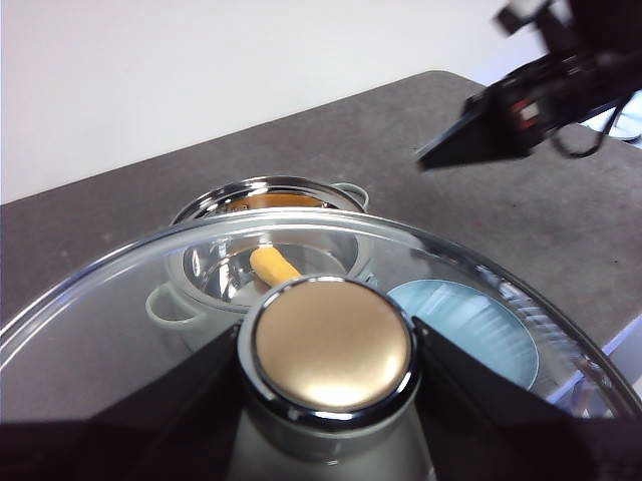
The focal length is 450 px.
depth from camera for the surface at (256,380)
(in cm) Reply in plain English. The distance between the camera and the surface at (256,380) comes out to 9.2 centimeters.
If I'm looking through this camera, how far away is the surface at (335,343) (cm)? Reply in plain English. From the lens, the surface at (335,343) is about 10.0 centimeters away.
Estimate how far from the lens the surface at (176,230) is. (in cm) Reply in plain English. In camera coordinates, the surface at (176,230) has a depth of 18.7 centimeters.
I'd like the distance from the camera to the surface at (162,428). (in cm) Reply in plain English. The surface at (162,428) appears at a camera distance of 7.6 centimeters.
Now determine: the surface at (428,73) or the surface at (426,222), which is farther from the camera? Reply in plain English. Seen from the camera, of the surface at (428,73) and the surface at (426,222) the further one is the surface at (428,73).
Estimate the distance that separates the surface at (426,222) and the surface at (335,343). (in cm) Reply in plain English. Straight-line distance, the surface at (426,222) to the surface at (335,343): 66.7 centimeters.
What is the depth value of the surface at (152,68) (cm)? Reply in plain English. Relative to the camera, the surface at (152,68) sits at a depth of 82.7 centimeters.
